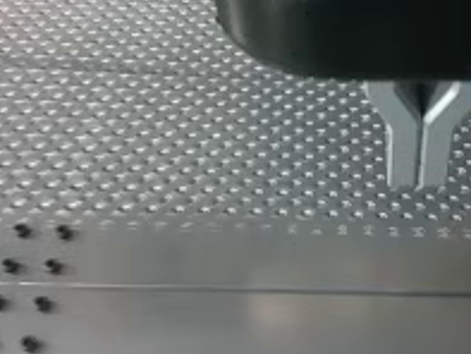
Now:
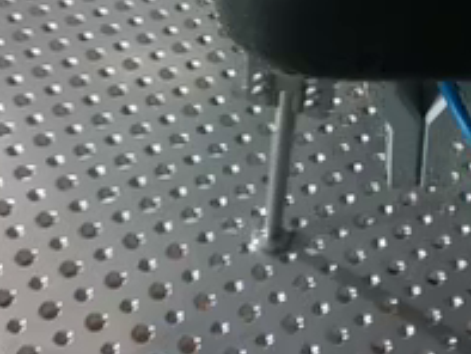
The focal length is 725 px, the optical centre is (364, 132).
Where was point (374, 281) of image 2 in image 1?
out of view
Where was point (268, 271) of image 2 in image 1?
out of view
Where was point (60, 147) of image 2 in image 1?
out of view
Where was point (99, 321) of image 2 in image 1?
out of view
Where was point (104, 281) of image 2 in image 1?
out of view
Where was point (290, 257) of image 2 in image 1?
out of view
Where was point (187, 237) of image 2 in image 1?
out of view
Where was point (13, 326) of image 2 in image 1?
out of view
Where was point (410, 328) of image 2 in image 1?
out of view
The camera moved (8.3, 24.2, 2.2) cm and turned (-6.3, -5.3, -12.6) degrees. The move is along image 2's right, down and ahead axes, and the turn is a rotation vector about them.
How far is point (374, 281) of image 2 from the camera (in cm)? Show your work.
Match in image 1: out of view, so can't triangulate
Depth ~ 33.9 cm
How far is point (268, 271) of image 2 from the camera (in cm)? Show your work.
Match in image 1: out of view, so can't triangulate
Depth ~ 33.4 cm
